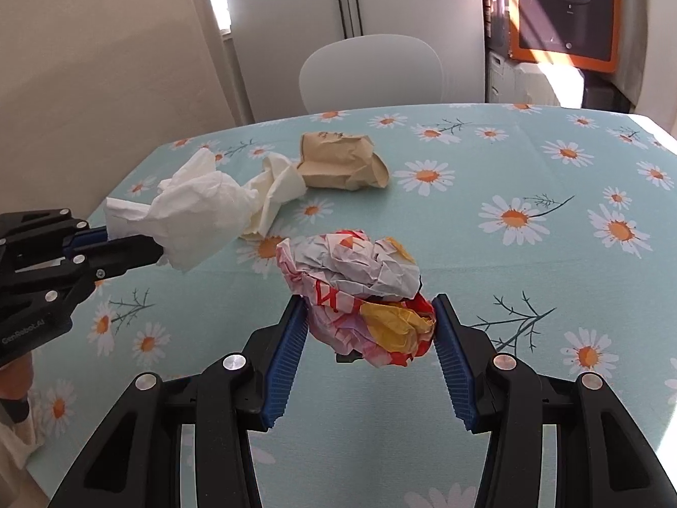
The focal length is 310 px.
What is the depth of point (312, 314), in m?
0.108
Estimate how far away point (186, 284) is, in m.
0.232
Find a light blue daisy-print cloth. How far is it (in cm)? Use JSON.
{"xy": [548, 192], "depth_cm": 25.8}
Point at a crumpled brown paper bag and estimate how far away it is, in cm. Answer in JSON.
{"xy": [343, 164], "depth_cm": 27.9}
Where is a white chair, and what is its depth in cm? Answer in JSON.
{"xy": [371, 72], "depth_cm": 77.6}
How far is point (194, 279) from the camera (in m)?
0.236
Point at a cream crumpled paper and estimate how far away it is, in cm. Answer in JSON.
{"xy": [275, 192], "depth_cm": 25.4}
